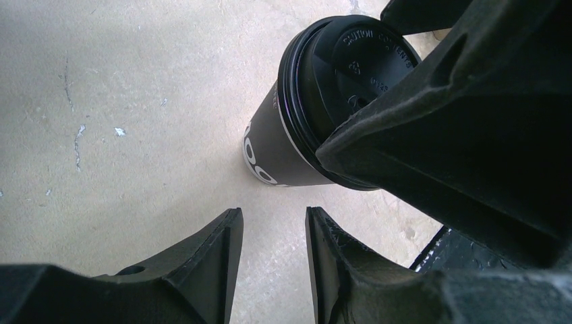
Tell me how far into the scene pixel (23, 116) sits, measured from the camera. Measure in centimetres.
approximately 17.3 cm
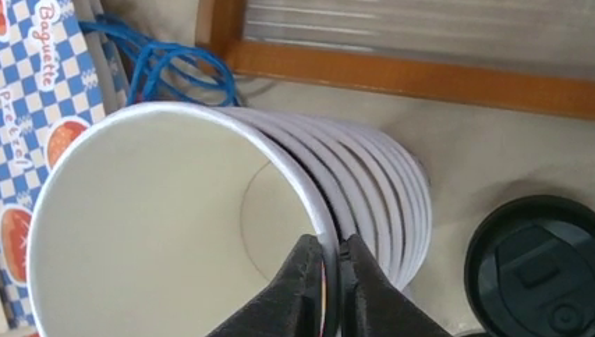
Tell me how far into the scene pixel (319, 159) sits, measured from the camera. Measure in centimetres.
approximately 16.1 cm
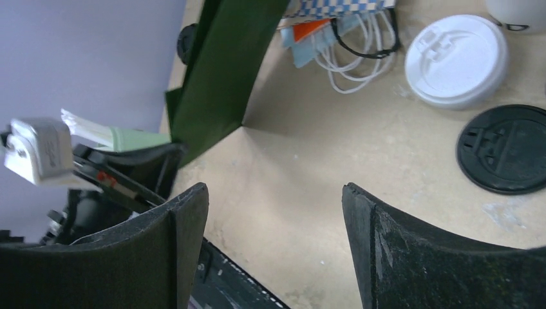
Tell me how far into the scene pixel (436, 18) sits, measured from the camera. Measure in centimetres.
approximately 32.9 cm
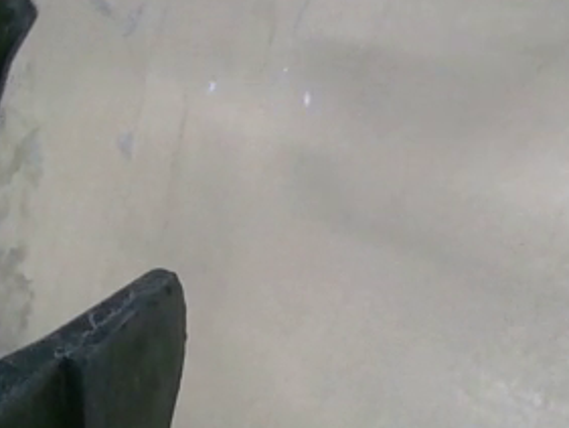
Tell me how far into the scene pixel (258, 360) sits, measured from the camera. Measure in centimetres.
approximately 44.6 cm
